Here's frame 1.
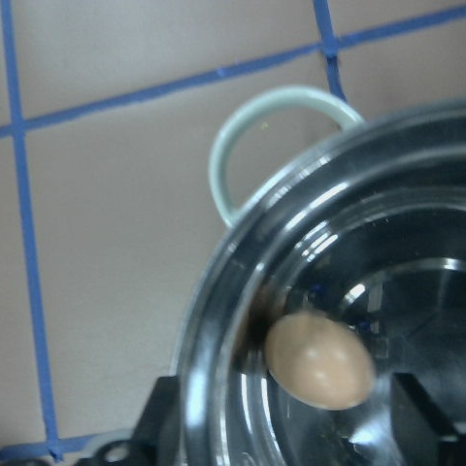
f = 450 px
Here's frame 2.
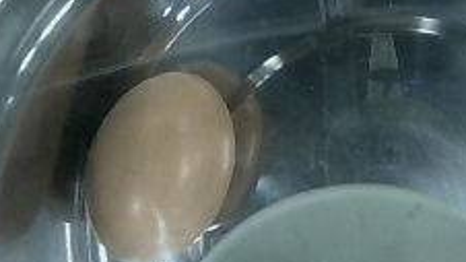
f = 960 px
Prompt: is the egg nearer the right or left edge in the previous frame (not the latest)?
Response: right

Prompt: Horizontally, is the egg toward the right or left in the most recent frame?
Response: left

